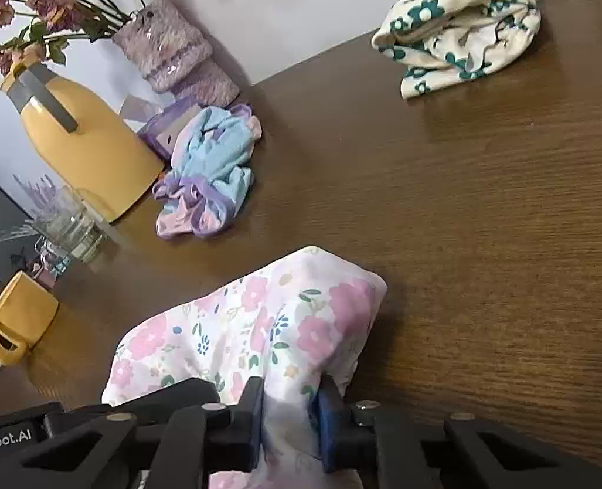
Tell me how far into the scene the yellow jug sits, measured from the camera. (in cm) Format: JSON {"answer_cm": 60.1}
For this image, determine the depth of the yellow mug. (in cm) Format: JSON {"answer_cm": 51.8}
